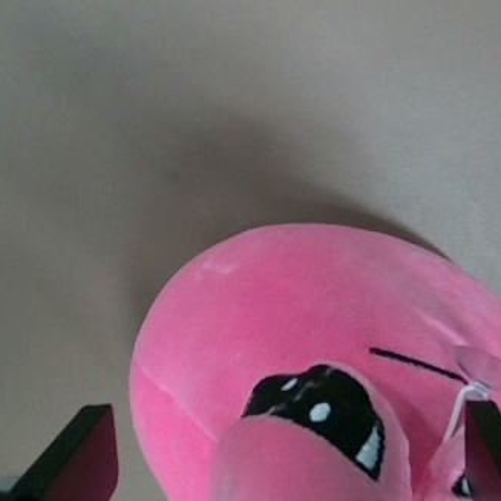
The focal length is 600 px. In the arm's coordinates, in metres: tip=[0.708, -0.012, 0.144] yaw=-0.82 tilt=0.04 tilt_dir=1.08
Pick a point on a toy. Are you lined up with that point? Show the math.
Toy: pixel (311, 356)
Where the gripper would land: (291, 410)
Offset right in the picture: about 0.004 m
Offset up in the picture: about 0.000 m
Picture right, in the arm's axes = (cos(yaw), sin(yaw)) = (cos(-0.82), sin(-0.82)) = (0.682, -0.731)
Picture up, in the arm's axes = (-sin(yaw), cos(yaw)) = (0.731, 0.682)
Move = offset right * picture right + offset up * picture up = 0.004 * (0.682, -0.731) + 0.000 * (0.731, 0.682) = (0.003, -0.003) m
New position = tip + move = (0.708, -0.012) + (0.003, -0.003) = (0.711, -0.015) m
Distance to move = sqrt(0.003^2 + (-0.003)^2) = 0.004 m
Lined up (within 0.02 m)? 0.004 < 0.02, so yes
